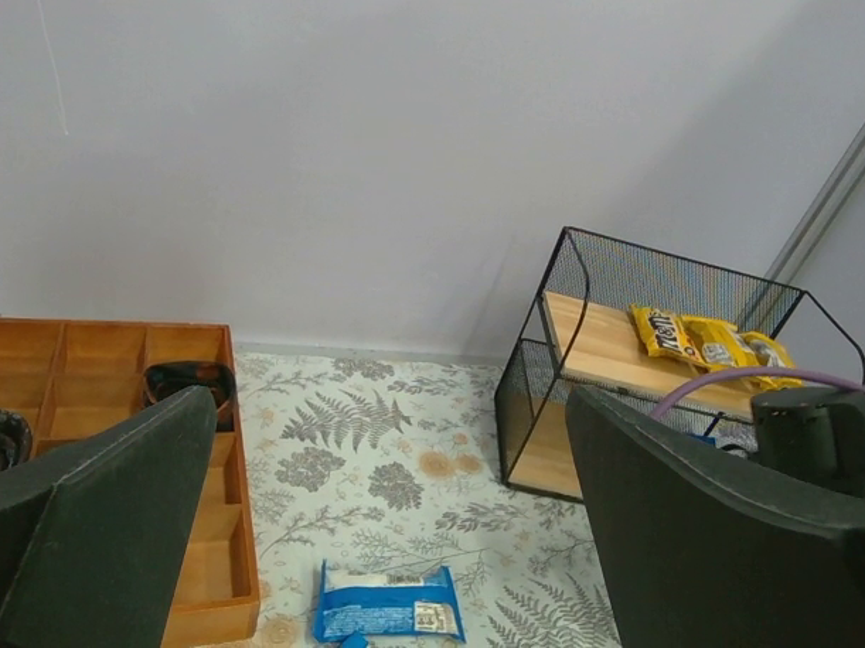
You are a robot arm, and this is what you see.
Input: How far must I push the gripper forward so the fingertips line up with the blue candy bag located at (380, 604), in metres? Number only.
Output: 0.05
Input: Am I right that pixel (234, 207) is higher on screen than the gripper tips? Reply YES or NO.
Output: YES
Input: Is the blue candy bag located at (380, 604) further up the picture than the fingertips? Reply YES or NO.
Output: NO
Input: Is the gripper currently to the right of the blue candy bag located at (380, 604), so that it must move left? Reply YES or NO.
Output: YES
